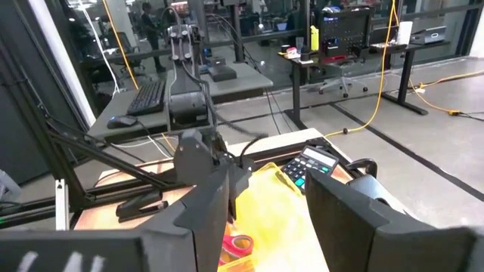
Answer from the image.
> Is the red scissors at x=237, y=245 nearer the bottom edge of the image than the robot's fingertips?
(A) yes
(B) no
(A) yes
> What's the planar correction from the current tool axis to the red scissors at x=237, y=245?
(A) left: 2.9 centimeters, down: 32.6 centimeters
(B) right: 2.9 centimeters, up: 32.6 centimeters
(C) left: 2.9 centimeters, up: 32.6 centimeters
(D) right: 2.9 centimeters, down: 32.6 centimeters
(A) left: 2.9 centimeters, down: 32.6 centimeters
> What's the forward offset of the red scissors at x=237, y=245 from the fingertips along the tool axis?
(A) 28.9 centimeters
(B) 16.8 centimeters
(A) 28.9 centimeters
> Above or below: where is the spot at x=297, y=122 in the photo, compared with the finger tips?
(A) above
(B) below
(A) above
